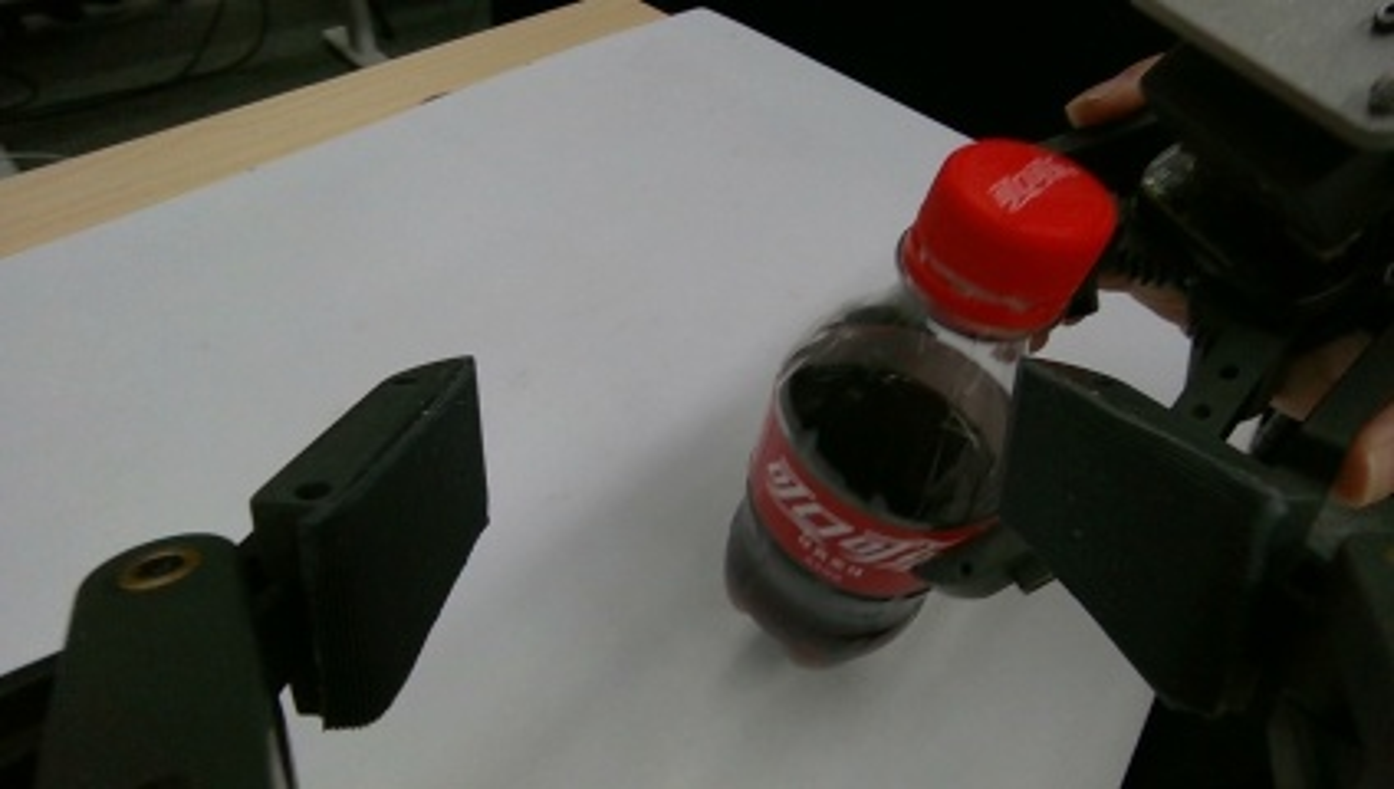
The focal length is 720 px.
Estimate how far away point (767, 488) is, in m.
0.176
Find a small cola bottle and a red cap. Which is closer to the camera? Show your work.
Small cola bottle: pixel (872, 478), depth ≈ 15.3 cm
Red cap: pixel (1007, 235), depth ≈ 11.3 cm
Compare the depths: 11.3 < 15.3
Closer: red cap
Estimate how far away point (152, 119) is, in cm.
125.7
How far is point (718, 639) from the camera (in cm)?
26.4
